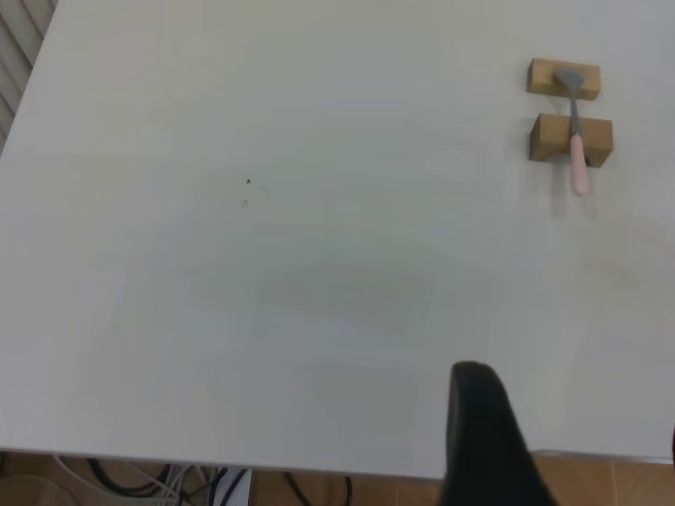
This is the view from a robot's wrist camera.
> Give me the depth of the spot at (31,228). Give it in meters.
around 0.539 m
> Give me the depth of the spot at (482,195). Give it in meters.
around 0.560 m
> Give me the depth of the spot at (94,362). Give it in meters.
around 0.489 m
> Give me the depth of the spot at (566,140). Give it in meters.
around 0.546 m
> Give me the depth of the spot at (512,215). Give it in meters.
around 0.551 m
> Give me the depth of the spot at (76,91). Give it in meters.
around 0.604 m
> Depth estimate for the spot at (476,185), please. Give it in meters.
around 0.565 m
